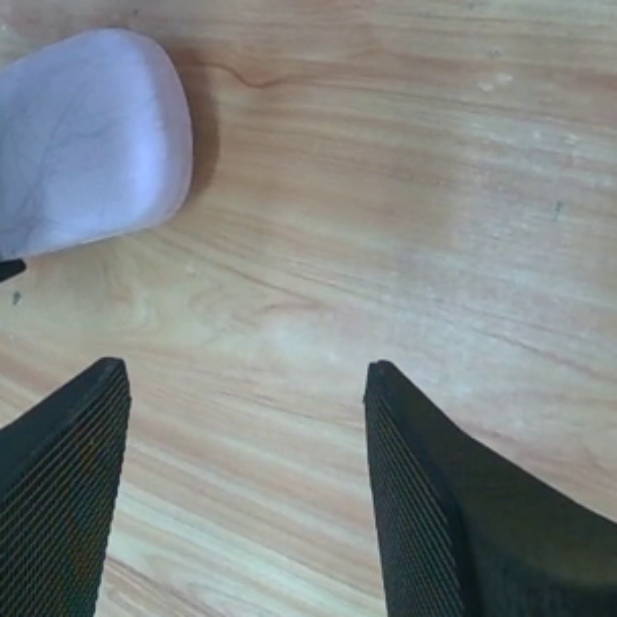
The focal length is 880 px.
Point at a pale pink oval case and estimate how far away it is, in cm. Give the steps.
Location: (37, 167)
Opposite edges: (9, 65), (55, 248)
Apparent size = sqrt((55 - 9)^2 + (248 - 65)^2) = 189 px
Physical size: about 5.8 cm
Distance = focal length * physical size / apparent size = 880 * 5.8 / 189 = 27.0 cm
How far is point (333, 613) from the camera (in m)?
0.265
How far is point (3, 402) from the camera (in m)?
0.358
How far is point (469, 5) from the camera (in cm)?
21.5
